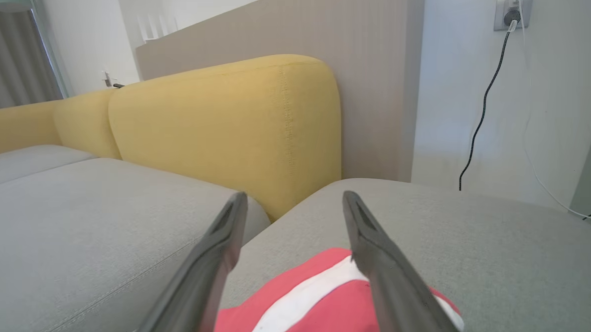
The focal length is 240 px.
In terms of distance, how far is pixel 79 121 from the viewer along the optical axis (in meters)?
1.436

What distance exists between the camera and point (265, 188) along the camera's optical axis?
2.241ft

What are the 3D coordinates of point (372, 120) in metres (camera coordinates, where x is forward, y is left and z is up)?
(0.788, -0.246, 0.144)

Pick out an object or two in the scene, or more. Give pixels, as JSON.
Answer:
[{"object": "garment", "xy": [313, 308]}]

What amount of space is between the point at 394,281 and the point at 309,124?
1.960 ft

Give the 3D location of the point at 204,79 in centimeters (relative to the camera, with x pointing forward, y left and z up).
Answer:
(74.1, 27.4, 25.9)

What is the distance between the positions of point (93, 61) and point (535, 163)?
2.623 meters

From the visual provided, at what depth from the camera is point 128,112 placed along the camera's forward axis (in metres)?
1.056

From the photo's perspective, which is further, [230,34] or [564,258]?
[230,34]

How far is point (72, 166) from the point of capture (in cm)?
101.7

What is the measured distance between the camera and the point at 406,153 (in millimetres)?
854

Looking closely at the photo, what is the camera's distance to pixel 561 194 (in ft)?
2.463

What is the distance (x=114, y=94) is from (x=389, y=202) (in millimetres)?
1322

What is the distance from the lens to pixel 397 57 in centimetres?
69.5

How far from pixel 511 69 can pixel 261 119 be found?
777 mm

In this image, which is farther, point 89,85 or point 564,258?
point 89,85

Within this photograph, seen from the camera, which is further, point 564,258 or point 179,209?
point 179,209

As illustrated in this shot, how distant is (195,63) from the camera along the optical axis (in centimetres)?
117.2
